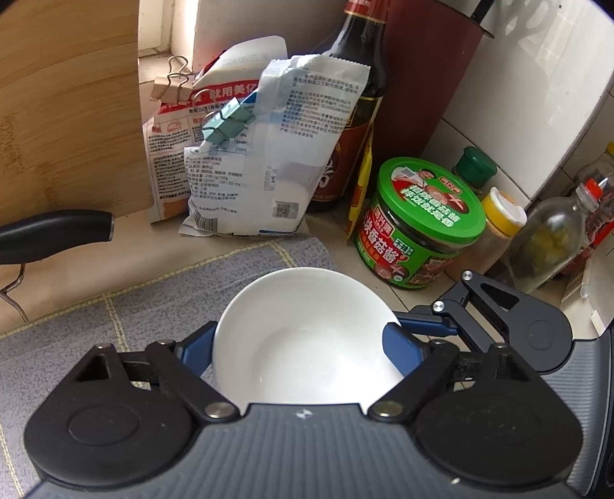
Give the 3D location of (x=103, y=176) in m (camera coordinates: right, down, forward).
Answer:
(-0.128, -0.052, 0.145)

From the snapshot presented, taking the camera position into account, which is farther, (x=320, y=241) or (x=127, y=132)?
(x=320, y=241)

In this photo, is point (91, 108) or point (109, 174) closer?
point (91, 108)

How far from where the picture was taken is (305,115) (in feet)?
0.577

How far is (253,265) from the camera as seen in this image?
0.731 feet

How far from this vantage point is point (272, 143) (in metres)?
0.185

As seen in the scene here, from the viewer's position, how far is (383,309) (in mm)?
157

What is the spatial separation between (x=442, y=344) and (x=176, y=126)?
0.229m

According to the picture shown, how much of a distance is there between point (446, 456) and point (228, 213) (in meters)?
0.206

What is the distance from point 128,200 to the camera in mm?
164

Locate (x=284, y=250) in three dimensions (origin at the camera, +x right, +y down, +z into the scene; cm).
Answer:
(-1.6, -0.6, 23.5)

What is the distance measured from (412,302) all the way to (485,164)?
0.151m

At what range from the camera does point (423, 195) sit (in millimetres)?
209

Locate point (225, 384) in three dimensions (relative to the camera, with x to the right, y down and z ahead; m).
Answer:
(-0.037, 0.059, 0.121)

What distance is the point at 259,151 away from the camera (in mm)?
187

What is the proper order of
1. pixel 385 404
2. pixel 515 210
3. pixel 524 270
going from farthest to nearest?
pixel 524 270 → pixel 515 210 → pixel 385 404

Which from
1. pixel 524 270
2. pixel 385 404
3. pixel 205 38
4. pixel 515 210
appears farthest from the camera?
pixel 524 270

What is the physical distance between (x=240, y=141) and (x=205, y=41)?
0.115 metres

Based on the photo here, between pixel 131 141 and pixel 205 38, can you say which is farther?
pixel 205 38

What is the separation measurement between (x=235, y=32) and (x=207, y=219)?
0.170m

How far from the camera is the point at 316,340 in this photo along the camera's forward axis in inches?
6.52

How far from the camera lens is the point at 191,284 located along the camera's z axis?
20.4 centimetres

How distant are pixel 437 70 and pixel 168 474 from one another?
30.5 centimetres
